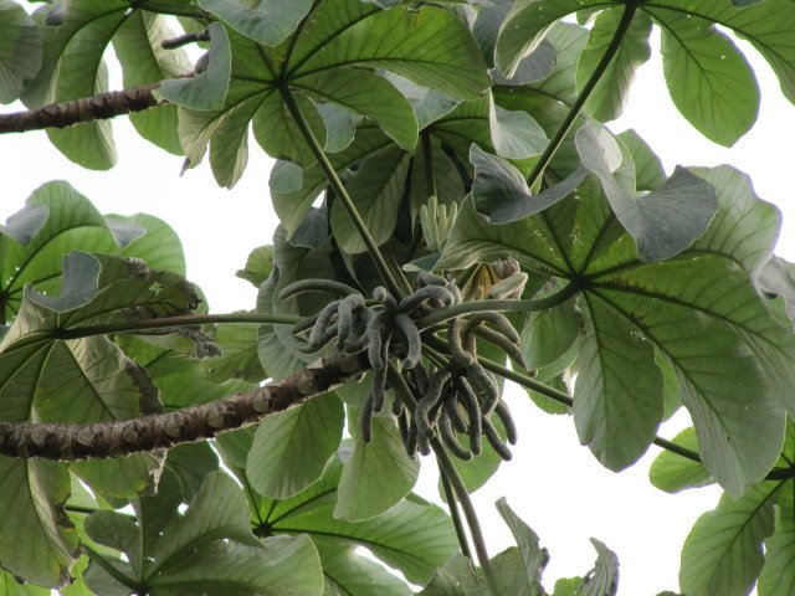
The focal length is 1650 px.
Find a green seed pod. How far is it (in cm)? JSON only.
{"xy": [316, 288], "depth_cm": 234.4}
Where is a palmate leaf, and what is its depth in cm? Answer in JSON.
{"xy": [666, 318], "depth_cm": 224.6}
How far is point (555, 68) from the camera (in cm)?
266.0
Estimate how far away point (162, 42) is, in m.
3.053
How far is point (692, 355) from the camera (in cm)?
224.5
